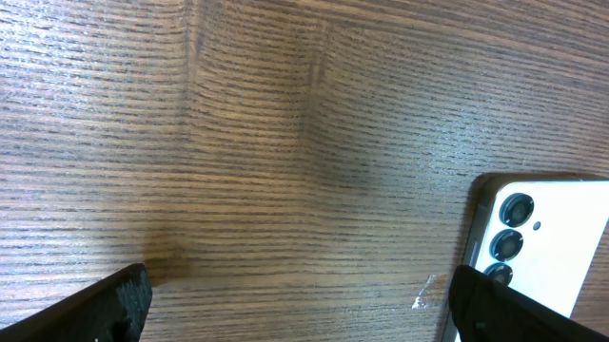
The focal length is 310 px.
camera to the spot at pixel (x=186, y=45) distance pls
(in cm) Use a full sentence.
The spot at pixel (x=186, y=45) appears at a camera distance of 8.4 cm.

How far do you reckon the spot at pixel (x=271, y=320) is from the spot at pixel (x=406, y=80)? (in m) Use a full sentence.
Measured in 3D, the distance from the spot at pixel (x=271, y=320) to the spot at pixel (x=406, y=80) is 0.101 m.

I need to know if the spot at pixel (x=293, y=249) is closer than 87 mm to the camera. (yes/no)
no

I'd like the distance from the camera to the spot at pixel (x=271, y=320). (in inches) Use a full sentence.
Looking through the camera, the spot at pixel (x=271, y=320) is about 4.6 in away.

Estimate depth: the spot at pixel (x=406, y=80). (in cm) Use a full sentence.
Measured from the camera, the spot at pixel (x=406, y=80) is 10.4 cm away.

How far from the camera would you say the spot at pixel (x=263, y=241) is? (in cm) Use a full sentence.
The spot at pixel (x=263, y=241) sits 10.7 cm from the camera.

